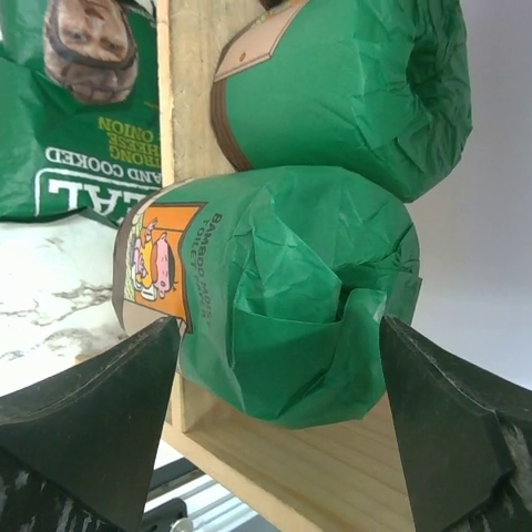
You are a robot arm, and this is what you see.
Q: If this picture were rotated 90 degrees clockwise, which of the green pack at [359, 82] or the green packet at [280, 266] would be further left?
A: the green packet
Q: Would the green pack be in the half of this photo touching the neighbouring image if the neighbour went on the left?
A: no
